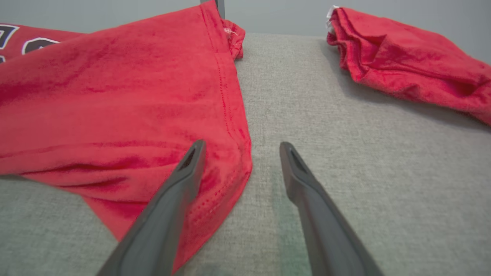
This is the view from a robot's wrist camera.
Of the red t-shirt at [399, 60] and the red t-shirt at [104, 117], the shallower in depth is the red t-shirt at [104, 117].
